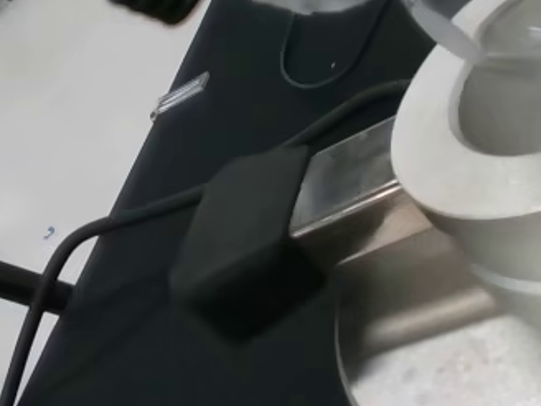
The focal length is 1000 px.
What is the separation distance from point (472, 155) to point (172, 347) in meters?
0.296

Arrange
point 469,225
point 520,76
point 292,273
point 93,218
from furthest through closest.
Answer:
point 93,218
point 292,273
point 520,76
point 469,225

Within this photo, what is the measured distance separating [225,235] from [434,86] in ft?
0.175

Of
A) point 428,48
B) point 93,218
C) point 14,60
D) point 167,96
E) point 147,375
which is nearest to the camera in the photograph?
point 147,375

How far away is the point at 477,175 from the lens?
0.520 ft

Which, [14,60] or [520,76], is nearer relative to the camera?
[520,76]

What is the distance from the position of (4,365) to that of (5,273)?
2034 mm

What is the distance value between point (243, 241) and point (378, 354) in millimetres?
36

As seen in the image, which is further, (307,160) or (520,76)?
(307,160)

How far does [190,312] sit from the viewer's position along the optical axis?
8.09 inches

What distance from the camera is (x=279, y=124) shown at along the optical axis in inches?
20.92

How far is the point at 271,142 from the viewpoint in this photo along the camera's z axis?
0.522m

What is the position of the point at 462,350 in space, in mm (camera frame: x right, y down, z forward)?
(34, 26, 175)

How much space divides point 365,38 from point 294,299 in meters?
0.351

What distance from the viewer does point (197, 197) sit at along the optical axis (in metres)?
0.502

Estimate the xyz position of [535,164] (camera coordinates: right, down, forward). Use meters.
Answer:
(0.040, -0.006, 0.151)

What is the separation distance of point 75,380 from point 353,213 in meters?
0.319

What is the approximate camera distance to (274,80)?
57.7cm

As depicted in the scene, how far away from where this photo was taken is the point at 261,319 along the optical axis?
0.203 m

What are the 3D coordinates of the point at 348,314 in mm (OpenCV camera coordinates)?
(16, 23, 204)

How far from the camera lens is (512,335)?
16.9 cm

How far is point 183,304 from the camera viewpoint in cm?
20.5

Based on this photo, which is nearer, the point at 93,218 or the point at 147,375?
the point at 147,375
